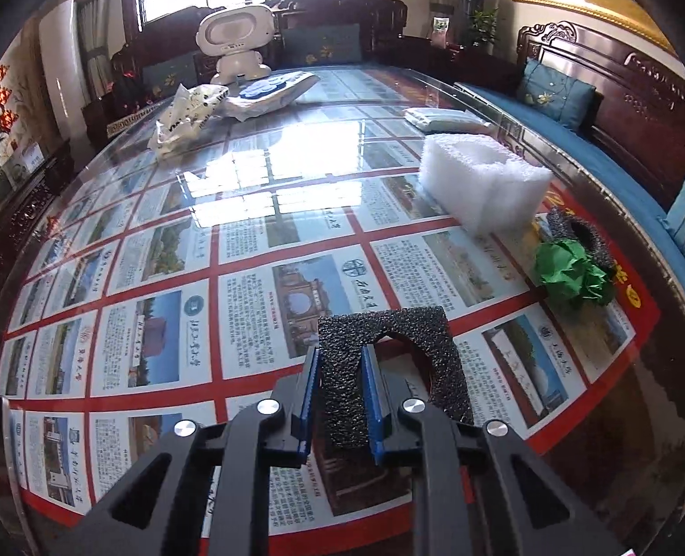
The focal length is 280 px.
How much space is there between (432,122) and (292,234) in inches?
10.80

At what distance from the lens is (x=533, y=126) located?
2.433 feet

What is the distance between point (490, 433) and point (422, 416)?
0.022m

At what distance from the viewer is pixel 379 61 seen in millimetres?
1442

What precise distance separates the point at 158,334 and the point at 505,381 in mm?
201

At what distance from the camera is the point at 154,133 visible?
11.42 inches

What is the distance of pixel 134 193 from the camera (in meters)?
0.248

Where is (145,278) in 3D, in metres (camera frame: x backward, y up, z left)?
(-0.165, 0.001, 0.145)

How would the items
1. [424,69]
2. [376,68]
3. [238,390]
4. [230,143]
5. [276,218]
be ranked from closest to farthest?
[238,390]
[276,218]
[230,143]
[376,68]
[424,69]

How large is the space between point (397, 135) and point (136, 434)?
0.389m

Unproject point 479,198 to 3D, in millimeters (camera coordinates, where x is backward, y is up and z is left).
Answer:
(-168, 55, -95)

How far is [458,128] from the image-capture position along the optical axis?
1.086 feet

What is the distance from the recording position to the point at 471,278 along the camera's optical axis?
166 millimetres

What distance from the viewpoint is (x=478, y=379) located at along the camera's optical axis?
0.405 feet

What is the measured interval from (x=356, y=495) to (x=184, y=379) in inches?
4.06

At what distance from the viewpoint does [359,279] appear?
165 mm

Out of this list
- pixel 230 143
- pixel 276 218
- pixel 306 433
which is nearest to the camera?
pixel 306 433

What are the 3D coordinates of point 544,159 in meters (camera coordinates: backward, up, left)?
(-0.325, 0.196, -0.328)

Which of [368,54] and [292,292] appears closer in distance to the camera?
[292,292]

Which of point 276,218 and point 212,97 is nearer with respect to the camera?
point 276,218

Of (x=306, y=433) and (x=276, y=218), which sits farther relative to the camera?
(x=276, y=218)

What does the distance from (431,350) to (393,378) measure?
3.7 centimetres

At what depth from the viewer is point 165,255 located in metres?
0.179
